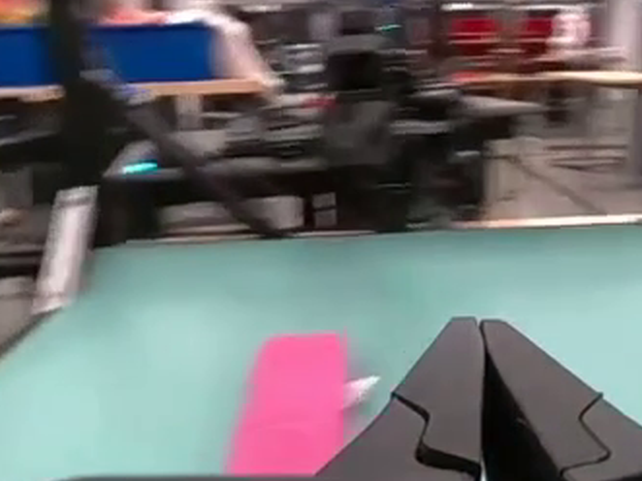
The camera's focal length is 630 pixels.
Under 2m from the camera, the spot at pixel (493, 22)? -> no
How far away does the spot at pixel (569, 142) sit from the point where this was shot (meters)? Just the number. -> 5.01
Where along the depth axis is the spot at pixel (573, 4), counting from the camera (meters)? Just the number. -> 4.50
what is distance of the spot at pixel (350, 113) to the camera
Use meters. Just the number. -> 0.59
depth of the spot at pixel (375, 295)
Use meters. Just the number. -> 0.68
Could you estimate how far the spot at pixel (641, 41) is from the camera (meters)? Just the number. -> 4.57
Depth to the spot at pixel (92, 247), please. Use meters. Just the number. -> 0.88
